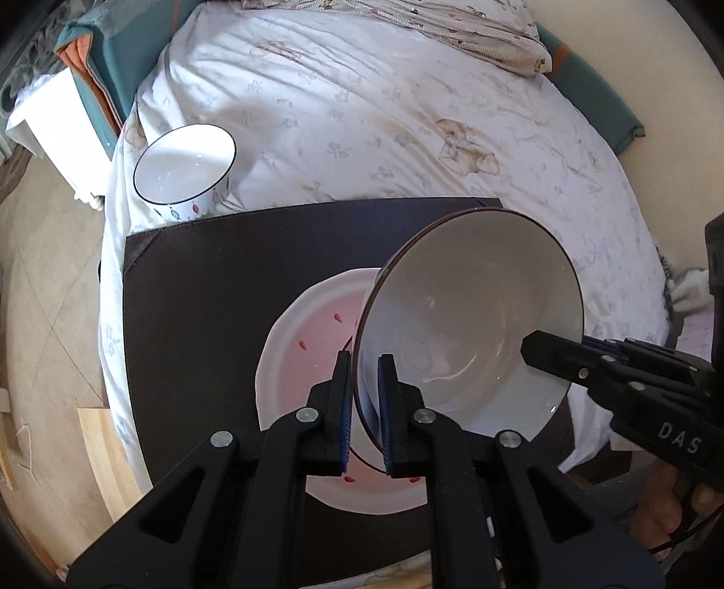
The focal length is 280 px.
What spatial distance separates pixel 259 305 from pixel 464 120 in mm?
445

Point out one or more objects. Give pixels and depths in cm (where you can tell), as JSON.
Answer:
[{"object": "white patterned quilt", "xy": [384, 114], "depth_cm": 36.5}, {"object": "smaller white bowl", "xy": [185, 170], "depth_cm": 24.5}, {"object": "large white bowl", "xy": [470, 317], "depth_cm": 13.2}, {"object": "white bedside stand", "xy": [54, 122]}, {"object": "dark mat", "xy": [203, 289], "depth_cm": 22.8}, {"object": "pink-centred white plate", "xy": [313, 353], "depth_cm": 21.5}]

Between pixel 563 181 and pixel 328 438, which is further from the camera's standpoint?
pixel 563 181

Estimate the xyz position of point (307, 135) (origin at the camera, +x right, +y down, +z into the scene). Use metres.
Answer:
(-0.073, -0.203, 0.319)

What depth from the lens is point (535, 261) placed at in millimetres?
113

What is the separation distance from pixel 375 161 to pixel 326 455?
13.34 inches

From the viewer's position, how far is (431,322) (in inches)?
5.07

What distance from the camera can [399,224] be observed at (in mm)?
304

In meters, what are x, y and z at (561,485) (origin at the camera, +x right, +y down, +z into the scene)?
(0.048, 0.047, 0.042)

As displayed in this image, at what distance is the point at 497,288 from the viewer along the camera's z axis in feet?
0.41

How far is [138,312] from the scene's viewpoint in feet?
0.66

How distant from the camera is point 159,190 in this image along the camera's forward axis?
0.21m

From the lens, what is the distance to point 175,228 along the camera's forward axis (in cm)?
23.7

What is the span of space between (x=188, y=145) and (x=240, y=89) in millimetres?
172

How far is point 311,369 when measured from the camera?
21.2cm

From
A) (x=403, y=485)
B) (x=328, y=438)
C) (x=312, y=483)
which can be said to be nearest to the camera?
(x=328, y=438)

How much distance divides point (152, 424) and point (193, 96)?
17.08 inches

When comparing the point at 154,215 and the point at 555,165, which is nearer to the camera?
the point at 154,215
